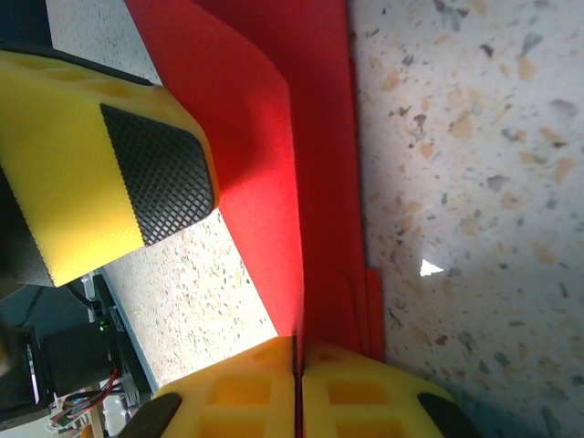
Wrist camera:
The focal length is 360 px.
I want to know how far pixel (411, 194) is from the camera.
(A) 6.6 cm (B) 11.5 cm (C) 20.0 cm
A
which is nearer, pixel (134, 420) or pixel (269, 226)
(A) pixel (269, 226) (B) pixel (134, 420)
B
Find the depth of pixel (107, 229).
(A) 12.4 cm (B) 7.4 cm
B
